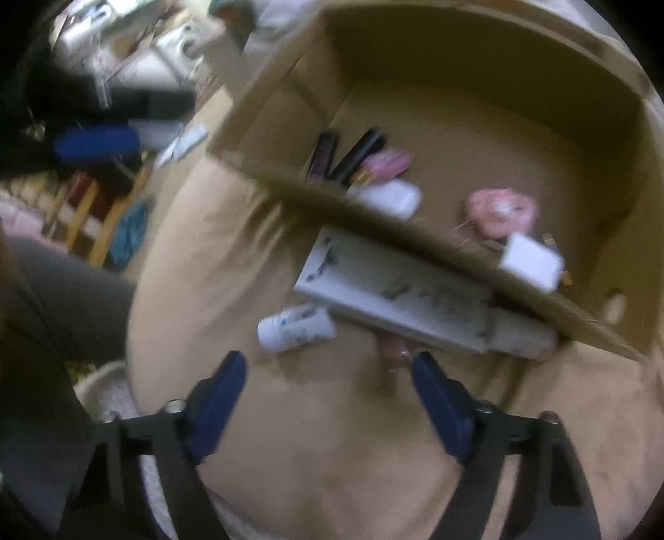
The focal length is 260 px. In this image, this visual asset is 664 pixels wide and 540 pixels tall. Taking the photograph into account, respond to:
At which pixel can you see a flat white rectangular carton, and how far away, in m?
(394, 291), 0.140 m

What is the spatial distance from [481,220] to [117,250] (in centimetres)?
144.9

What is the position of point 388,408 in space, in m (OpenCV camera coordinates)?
(0.036, 0.074, 0.143)

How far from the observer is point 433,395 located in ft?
0.278

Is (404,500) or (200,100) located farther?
(200,100)

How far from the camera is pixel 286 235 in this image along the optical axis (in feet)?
0.661

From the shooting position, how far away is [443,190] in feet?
0.561

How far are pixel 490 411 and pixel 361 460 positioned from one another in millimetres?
103

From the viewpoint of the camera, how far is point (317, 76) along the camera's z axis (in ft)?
0.556

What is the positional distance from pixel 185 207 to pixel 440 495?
1.216 feet

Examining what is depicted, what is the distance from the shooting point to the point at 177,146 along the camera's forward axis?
1.275m

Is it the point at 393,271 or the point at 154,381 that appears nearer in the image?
the point at 393,271

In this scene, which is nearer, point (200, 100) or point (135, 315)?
point (135, 315)

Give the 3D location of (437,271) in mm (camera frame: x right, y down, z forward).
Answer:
(63, -10, 142)

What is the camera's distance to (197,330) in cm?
19.7

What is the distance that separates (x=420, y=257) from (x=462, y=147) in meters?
0.115

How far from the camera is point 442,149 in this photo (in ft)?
0.571

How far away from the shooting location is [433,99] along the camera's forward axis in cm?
17.8
